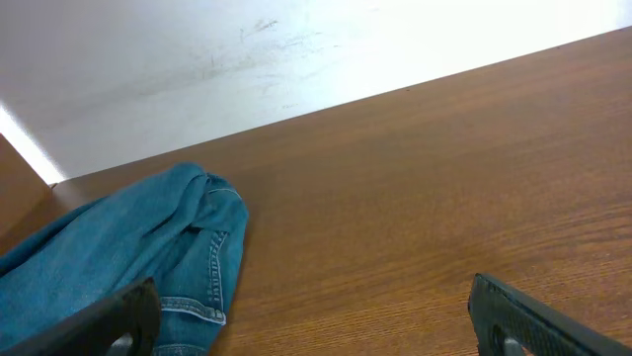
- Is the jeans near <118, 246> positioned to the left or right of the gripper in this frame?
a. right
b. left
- b.
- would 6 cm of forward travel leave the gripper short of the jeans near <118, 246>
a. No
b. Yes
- b.
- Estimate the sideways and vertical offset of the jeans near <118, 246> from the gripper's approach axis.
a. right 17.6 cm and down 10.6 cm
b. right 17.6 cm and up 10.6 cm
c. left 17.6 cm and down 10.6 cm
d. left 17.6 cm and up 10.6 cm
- c.
